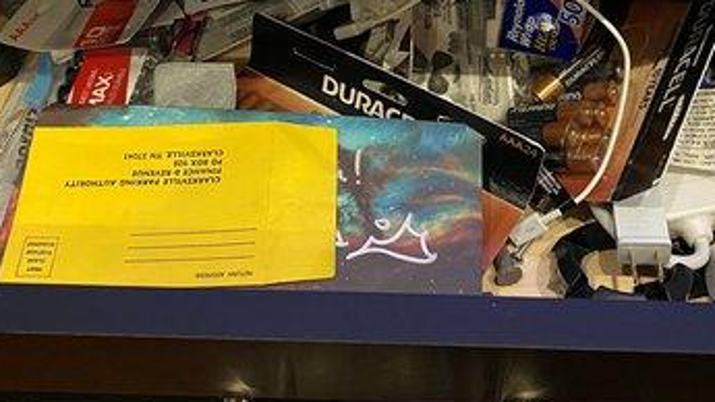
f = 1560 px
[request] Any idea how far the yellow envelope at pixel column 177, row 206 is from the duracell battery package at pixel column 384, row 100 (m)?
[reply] 0.125 m
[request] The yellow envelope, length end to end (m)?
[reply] 0.164 m
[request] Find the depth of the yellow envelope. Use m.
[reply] 0.797 m
